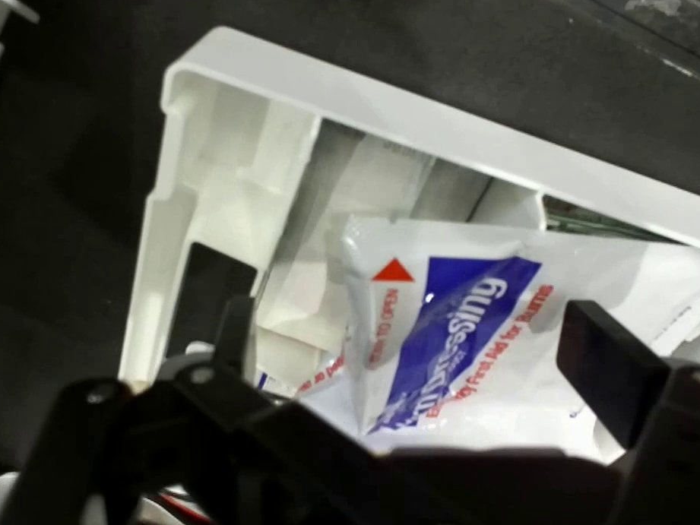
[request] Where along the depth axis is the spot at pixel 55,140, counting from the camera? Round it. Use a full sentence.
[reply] The spot at pixel 55,140 has a depth from the camera of 20 centimetres.
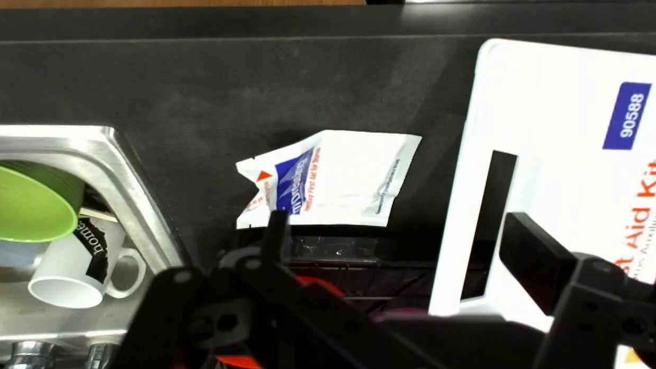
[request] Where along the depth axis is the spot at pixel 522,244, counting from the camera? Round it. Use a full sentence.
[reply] The spot at pixel 522,244 has a depth from the camera of 14 centimetres.
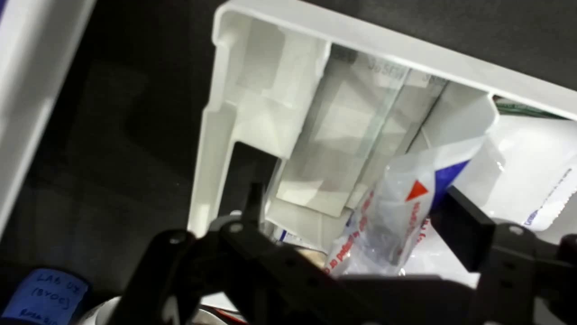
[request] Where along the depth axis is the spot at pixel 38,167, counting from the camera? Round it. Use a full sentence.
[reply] The spot at pixel 38,167 has a depth from the camera of 24 centimetres.
